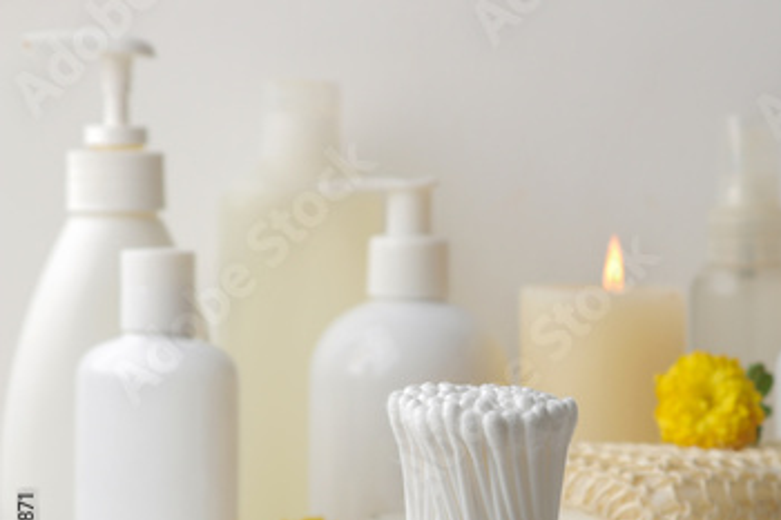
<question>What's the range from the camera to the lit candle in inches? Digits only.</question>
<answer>31</answer>
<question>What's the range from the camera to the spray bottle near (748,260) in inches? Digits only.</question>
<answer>32</answer>
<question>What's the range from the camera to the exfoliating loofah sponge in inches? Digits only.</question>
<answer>28</answer>
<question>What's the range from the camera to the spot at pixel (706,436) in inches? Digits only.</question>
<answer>29</answer>
